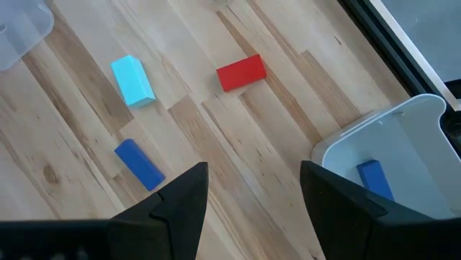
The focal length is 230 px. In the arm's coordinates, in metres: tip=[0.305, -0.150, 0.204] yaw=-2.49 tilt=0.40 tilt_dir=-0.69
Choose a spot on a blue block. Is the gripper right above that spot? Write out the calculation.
Blue block: pixel (374, 179)
Going straight down, the gripper lands at: (257, 149)
Error right in the picture ~ 0.151 m
Error up in the picture ~ -0.037 m
Picture right, in the arm's axes = (cos(yaw), sin(yaw)) = (cos(-2.49), sin(-2.49)) = (-0.795, -0.606)
Picture up, in the arm's axes = (-sin(yaw), cos(yaw)) = (0.606, -0.795)
Move = error right * picture right + error up * picture up = 0.151 * (-0.795, -0.606) + (-0.037) * (0.606, -0.795) = (-0.142, -0.062) m
New position = tip + move = (0.305, -0.150) + (-0.142, -0.062) = (0.163, -0.212) m
Distance to move = sqrt((-0.142)**2 + (-0.062)**2) = 0.155 m
Lined up (within 0.02 m)? 0.155 >= 0.02, so no
